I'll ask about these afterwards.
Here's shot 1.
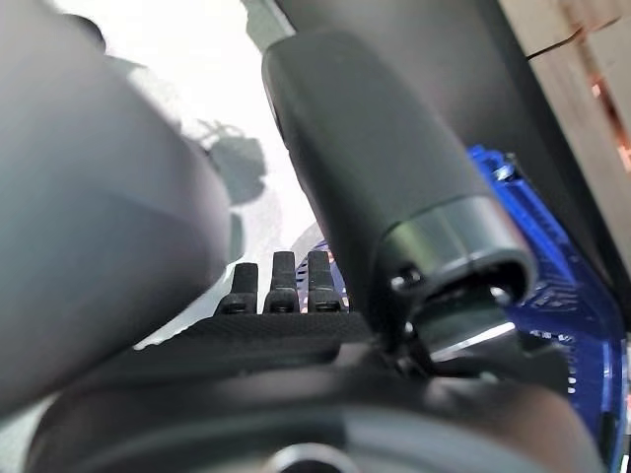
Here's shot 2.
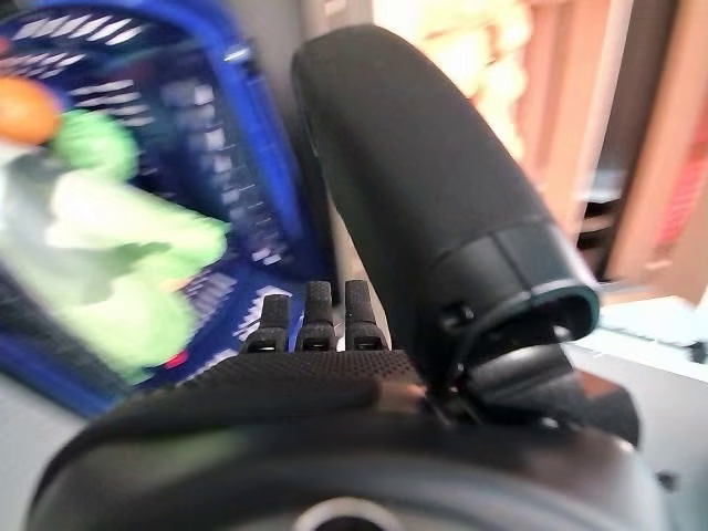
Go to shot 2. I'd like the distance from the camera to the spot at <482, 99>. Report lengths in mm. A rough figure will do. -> Approximately 444mm
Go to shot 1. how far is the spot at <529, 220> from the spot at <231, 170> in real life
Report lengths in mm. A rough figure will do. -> Approximately 431mm
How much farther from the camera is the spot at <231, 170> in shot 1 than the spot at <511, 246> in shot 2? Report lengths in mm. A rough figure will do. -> 449mm
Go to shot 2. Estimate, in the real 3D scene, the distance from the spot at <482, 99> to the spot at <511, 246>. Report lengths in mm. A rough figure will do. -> Approximately 465mm
